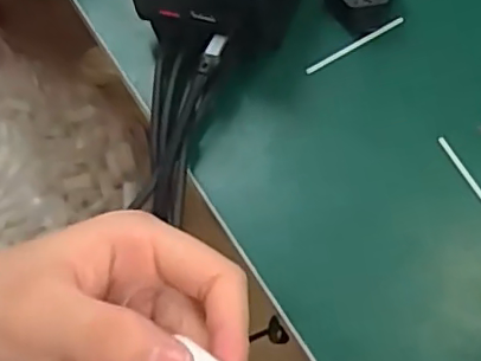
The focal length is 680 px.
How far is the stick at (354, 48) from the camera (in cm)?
34.9
